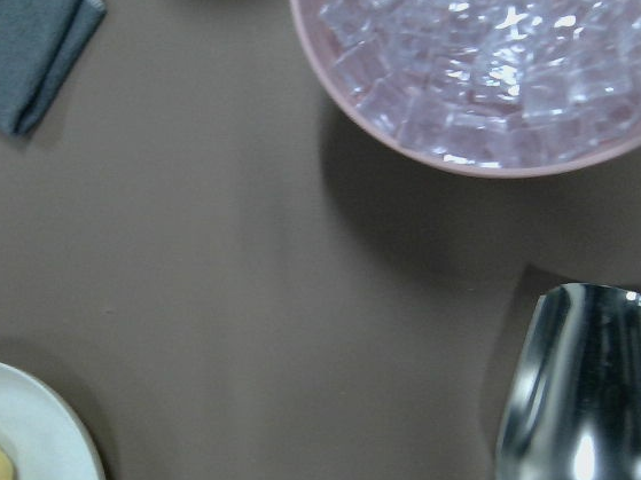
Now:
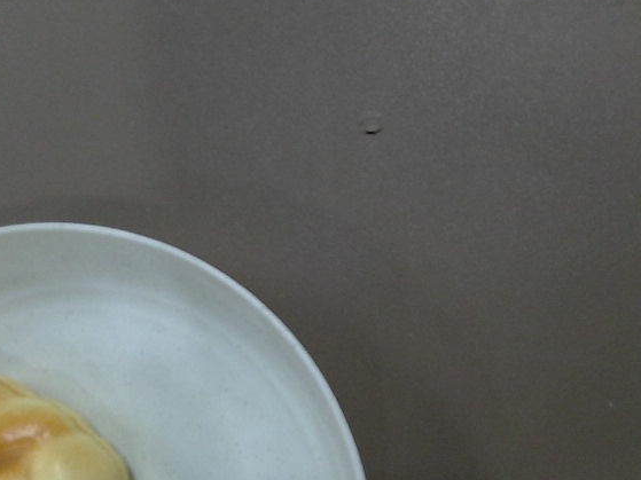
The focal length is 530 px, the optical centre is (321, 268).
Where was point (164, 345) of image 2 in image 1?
[9, 406]
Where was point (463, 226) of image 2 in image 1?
[138, 359]
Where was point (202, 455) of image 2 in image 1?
[22, 456]
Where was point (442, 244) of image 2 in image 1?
[129, 366]
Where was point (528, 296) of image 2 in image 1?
[161, 391]
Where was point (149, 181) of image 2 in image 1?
[12, 329]
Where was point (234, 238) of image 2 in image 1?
[46, 358]
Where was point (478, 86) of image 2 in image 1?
[146, 298]
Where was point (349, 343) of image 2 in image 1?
[90, 408]
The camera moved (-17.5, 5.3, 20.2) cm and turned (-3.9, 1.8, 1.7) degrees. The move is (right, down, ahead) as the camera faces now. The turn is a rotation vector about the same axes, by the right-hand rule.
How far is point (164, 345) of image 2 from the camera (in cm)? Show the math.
Match in image 1: (9, 406)
Lens distortion: small
Corrected for the turn = (9, 406) rotated by (3.9, -1.8, -1.7) degrees = (-5, 380)
Disparity in x = -5 − 164 = -169 px
Pixels from centre = -5 − 321 = -326 px
Depth = (focal length × move right − pixels from centre × move ahead) ÷ disparity = (530 × (-17.5) − (-326) × 20.2) ÷ (-169) = (-9275 − (-6585.2)) ÷ (-169) = -2689.8 ÷ (-169) = 15.9 cm
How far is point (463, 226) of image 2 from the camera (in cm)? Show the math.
Match in image 1: (138, 359)
Lens distortion: small
Corrected for the turn = (138, 359) rotated by (3.9, -1.8, -1.7) degrees = (123, 329)
Disparity in x = 123 − 463 = -340 px
Pixels from centre = 123 − 321 = -198 px
Depth = (focal length × move right − pixels from centre × move ahead) ÷ disparity = (530 × (-17.5) − (-198) × 20.2) ÷ (-340) = (-9275 − (-3999.6)) ÷ (-340) = -5275.4 ÷ (-340) = 15.5 cm
